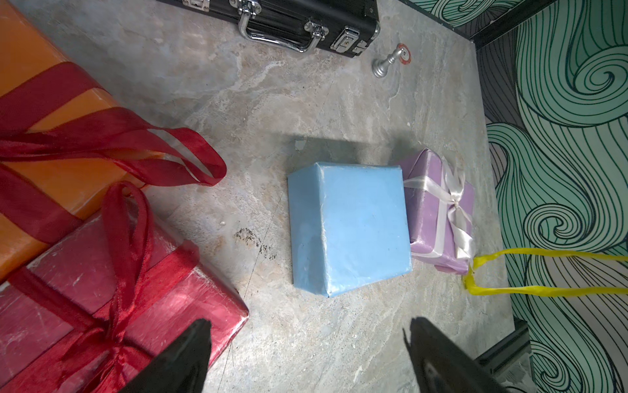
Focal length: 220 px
> If the red box seen at (75, 268) were picked up and set down at the light blue box seen at (345, 201), which way would it have moved across the image: left or right?
right
> To put the orange box seen at (75, 180) where the light blue box seen at (345, 201) is, should it go right or left in the photo?
right
> Against the light blue box seen at (345, 201), is the red box seen at (75, 268) down or up in the picture?
down
> Is the orange box seen at (75, 180) a place that the light blue box seen at (345, 201) reaches by moving closer to the camera or farther from the camera?
closer
